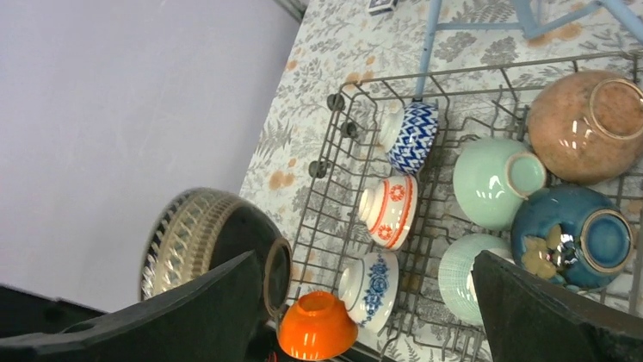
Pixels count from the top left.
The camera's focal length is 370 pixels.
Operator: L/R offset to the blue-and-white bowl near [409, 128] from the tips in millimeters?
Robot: Right: 57 mm.
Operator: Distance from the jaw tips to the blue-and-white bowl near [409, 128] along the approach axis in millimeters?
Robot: 339 mm.
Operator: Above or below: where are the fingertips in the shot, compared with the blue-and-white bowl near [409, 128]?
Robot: Below.
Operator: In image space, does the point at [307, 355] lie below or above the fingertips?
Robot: Below.
